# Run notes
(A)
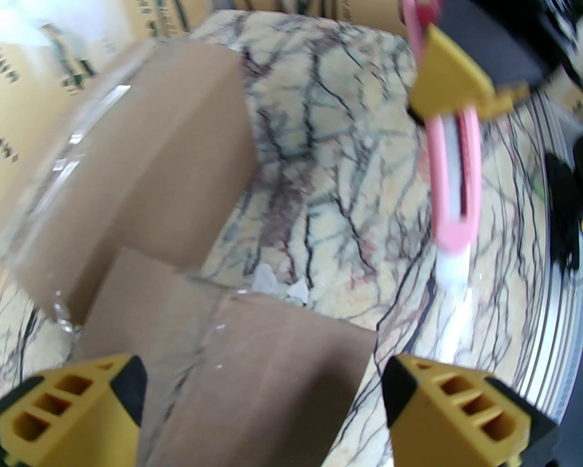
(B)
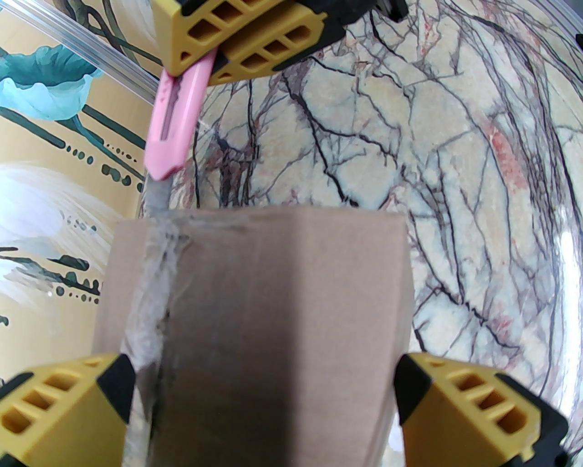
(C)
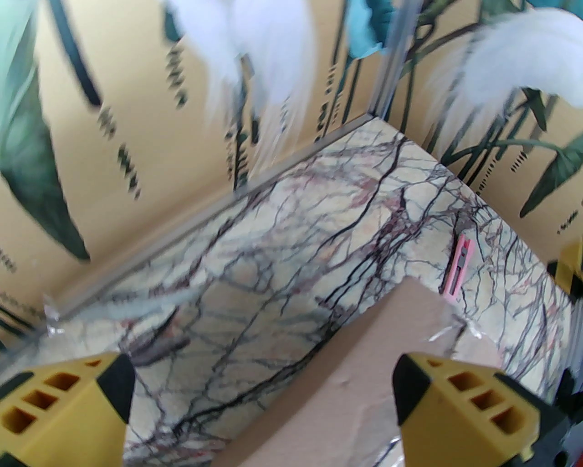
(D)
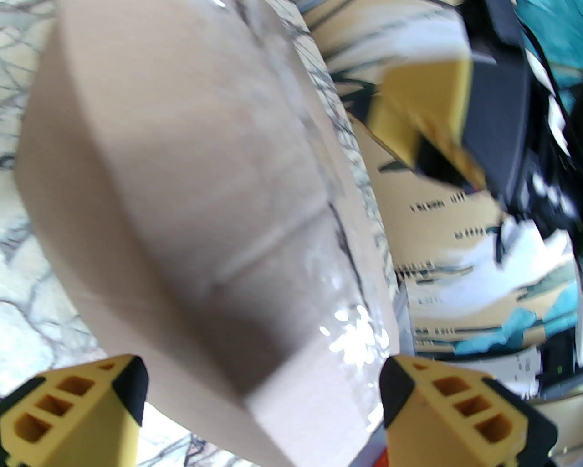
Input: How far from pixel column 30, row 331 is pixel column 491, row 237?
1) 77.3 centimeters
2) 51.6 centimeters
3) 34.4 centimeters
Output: 1
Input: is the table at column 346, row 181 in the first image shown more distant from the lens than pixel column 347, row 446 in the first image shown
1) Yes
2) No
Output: 1
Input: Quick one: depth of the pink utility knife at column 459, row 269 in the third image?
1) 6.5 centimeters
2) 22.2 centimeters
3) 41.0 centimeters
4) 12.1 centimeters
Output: 3
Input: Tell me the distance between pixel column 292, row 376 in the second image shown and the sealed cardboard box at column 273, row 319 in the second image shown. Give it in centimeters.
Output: 1.8 centimeters
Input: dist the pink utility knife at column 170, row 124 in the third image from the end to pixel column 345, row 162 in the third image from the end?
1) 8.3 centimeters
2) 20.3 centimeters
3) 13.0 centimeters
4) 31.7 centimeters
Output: 2
